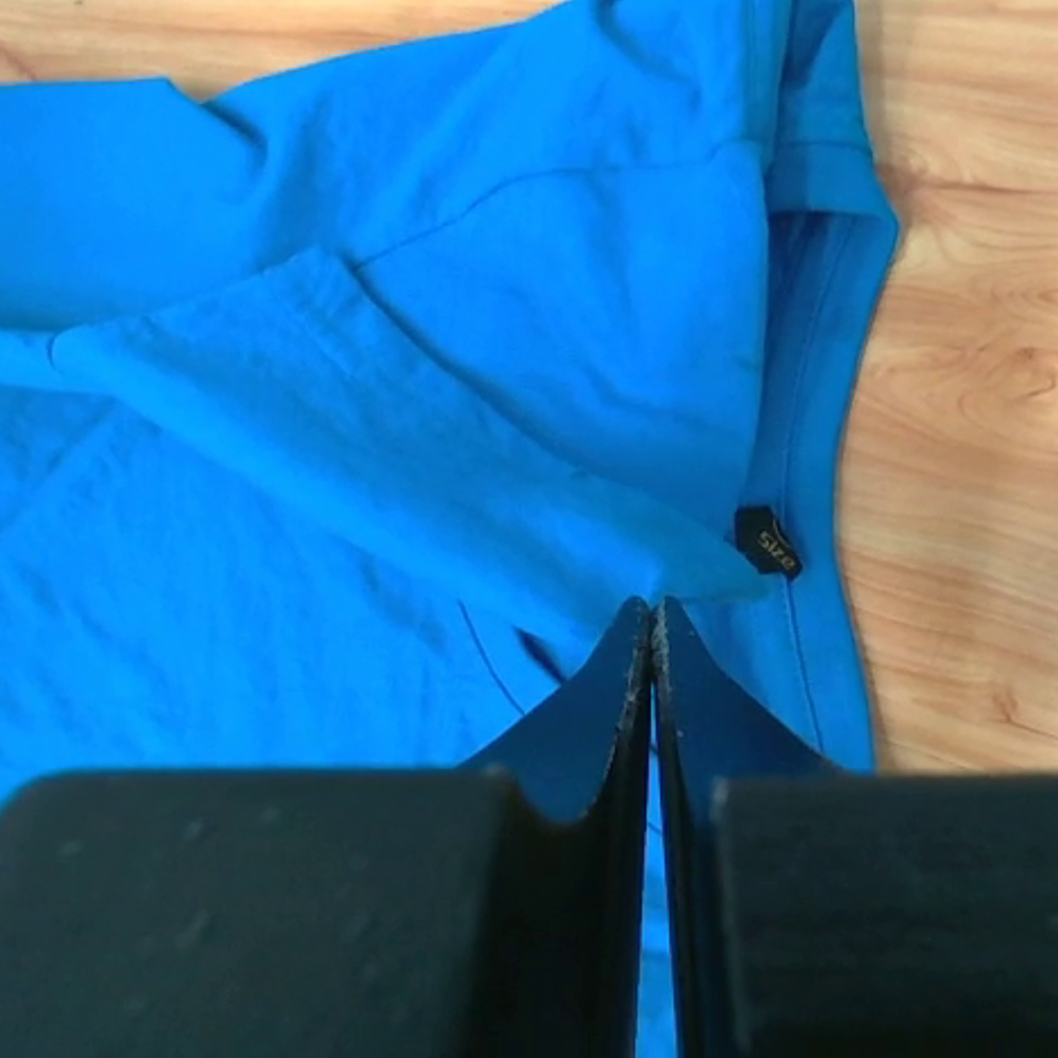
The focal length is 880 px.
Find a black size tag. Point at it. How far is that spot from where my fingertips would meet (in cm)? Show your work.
Where the fingertips would meet: at (652, 631), depth ≈ 14.9 cm
Black size tag: at (762, 539), depth ≈ 21.1 cm
Forward = object depth − fingertip depth = 21.1 − 14.9 = 6.2 cm
Right of the fingertips ≈ 2.6 cm
Down from the fingertips ≈ -1.4 cm
Straight-line distance = √(forward² + right² + down²) = √(6.2² + 2.6² + (-1.4)²) = 6.9 cm
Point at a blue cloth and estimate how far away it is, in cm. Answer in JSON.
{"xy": [369, 367], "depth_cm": 24.1}
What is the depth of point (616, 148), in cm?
21.7
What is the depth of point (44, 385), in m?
0.273
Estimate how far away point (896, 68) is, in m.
0.208
